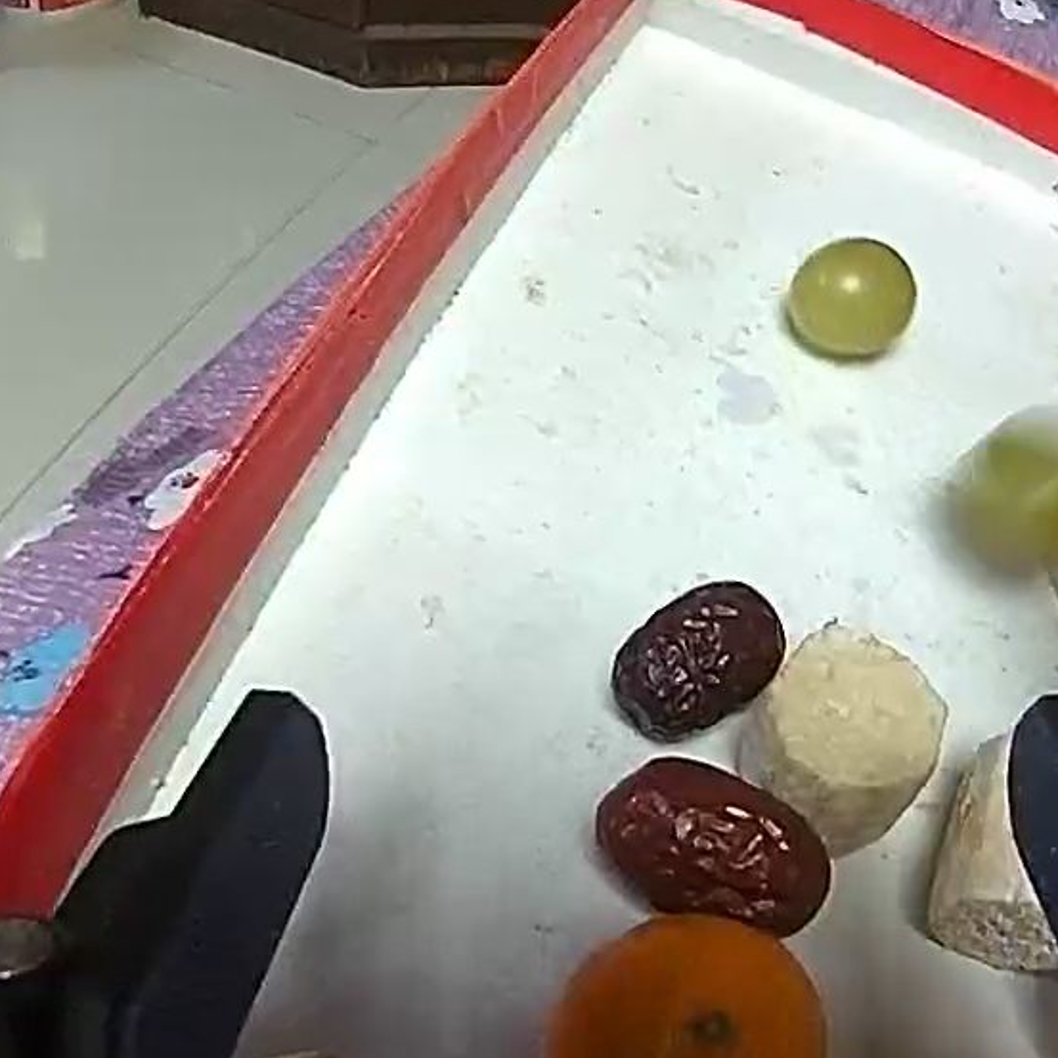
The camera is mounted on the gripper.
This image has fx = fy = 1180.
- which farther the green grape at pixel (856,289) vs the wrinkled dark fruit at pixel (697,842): green grape
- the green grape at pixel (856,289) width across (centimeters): 2.5
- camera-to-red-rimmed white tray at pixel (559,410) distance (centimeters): 21.2
